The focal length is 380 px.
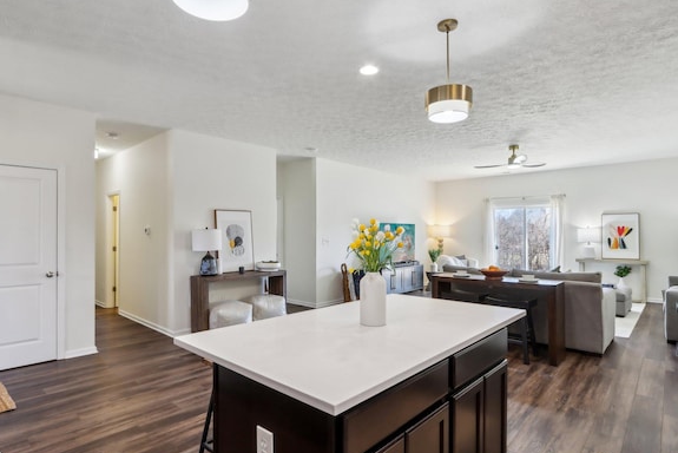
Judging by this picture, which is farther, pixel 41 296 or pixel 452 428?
pixel 41 296

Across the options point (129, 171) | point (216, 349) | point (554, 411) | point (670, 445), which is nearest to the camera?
point (216, 349)

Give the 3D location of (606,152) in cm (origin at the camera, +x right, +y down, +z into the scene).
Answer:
(455, -125, 653)

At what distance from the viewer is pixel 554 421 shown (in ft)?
8.97

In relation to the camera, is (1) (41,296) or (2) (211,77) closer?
(2) (211,77)

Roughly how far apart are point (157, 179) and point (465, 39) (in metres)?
4.29

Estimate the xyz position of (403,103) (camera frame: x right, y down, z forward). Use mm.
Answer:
(678, -1295, 3984)

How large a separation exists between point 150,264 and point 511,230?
778 cm

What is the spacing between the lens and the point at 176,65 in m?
3.04

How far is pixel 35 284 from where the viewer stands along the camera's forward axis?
12.6 feet

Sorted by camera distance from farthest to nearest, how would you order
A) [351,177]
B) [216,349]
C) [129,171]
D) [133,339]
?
[351,177] → [129,171] → [133,339] → [216,349]

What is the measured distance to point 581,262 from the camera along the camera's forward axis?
7950 mm

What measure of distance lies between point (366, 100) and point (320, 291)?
3.87m

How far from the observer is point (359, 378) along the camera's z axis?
3.94ft

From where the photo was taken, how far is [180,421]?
2668mm

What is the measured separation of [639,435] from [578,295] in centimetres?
191

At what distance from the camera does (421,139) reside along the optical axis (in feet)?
18.3

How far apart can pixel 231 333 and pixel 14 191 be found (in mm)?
3513

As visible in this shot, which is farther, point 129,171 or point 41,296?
point 129,171

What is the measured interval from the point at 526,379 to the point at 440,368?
8.45ft

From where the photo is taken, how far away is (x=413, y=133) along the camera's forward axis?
5.24m

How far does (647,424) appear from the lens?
2691 millimetres

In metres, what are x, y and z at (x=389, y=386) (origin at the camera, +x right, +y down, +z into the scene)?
(0.16, 0.52, 1.21)
